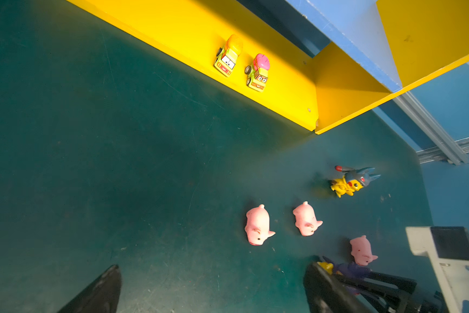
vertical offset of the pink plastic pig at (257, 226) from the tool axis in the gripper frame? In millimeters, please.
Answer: The gripper should go 85mm down.
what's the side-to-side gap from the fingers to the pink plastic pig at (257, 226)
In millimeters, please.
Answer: My estimate is 57mm to the right.
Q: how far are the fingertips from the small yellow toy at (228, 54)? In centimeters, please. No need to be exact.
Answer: The small yellow toy at (228, 54) is 27cm away.
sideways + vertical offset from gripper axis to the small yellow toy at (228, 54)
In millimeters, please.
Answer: Move the gripper 22mm to the right and 101mm up.
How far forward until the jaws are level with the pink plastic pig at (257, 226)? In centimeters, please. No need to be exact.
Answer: Estimated 11cm.
